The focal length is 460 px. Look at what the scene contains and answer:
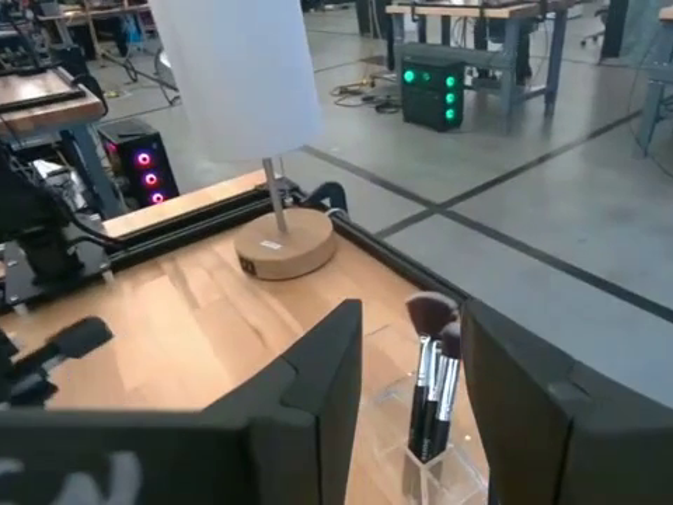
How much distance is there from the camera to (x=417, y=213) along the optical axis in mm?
2340

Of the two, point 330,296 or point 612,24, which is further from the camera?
point 612,24

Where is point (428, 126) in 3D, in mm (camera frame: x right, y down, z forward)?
(682, -929, 3335)

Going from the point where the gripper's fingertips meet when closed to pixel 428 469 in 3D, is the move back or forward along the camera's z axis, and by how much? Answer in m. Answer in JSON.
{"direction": "forward", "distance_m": 0.219}

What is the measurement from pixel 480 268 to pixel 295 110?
155.3 cm

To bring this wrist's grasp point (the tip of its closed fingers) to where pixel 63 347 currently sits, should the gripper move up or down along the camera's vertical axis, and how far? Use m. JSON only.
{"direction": "down", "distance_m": 0.049}

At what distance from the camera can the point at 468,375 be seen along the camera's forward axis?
9.6 centimetres

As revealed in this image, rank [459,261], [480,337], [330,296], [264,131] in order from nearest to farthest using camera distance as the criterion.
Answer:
1. [480,337]
2. [264,131]
3. [330,296]
4. [459,261]

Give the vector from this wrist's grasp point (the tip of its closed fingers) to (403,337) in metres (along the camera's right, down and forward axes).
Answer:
(0.054, 0.073, 0.380)

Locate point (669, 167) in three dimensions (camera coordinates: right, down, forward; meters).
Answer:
(1.909, -0.486, 2.470)

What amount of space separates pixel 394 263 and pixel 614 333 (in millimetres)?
1307

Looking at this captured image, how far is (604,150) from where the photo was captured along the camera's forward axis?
2750 mm

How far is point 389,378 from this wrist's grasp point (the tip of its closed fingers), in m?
0.352

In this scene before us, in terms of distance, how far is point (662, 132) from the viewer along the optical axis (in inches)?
113.52

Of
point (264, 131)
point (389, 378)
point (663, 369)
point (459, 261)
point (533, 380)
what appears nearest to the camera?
point (533, 380)

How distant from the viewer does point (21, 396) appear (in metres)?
0.316

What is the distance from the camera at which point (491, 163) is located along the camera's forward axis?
2769 millimetres

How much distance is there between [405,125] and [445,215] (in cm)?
147.2

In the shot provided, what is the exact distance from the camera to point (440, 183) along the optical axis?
8.583ft

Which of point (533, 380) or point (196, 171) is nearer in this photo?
point (533, 380)

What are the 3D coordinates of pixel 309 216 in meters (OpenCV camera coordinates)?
(-0.039, -0.052, 0.669)

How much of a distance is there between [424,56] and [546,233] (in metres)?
1.727

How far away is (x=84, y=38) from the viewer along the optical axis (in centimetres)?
426.0

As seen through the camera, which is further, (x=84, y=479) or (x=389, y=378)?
(x=389, y=378)

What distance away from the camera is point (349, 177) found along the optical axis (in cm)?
282.9

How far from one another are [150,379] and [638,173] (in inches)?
110.77

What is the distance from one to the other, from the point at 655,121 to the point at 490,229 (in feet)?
4.514
